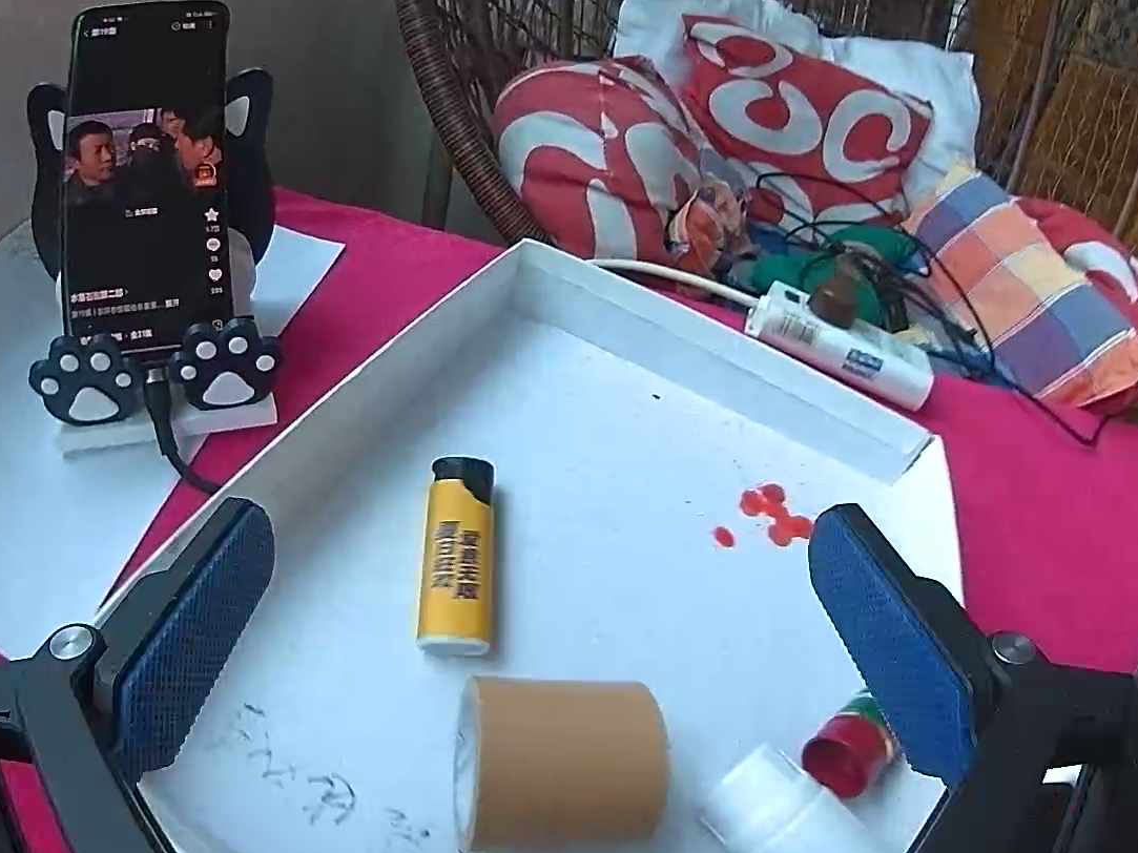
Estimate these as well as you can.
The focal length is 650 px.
Question: When the red cylinder is moved over to the cat-shaped stand at column 251, row 171, does it end up farther from the camera or closer to it? Format: JSON
Answer: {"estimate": "farther"}

Question: Left or right: which way does the white tray at column 716, row 330 travel to reach the yellow lighter in this shot? Format: JSON
Answer: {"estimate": "left"}

Question: Which way does the power strip have to go in the picture to reach the red cylinder? Up or down? Format: JSON
Answer: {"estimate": "down"}

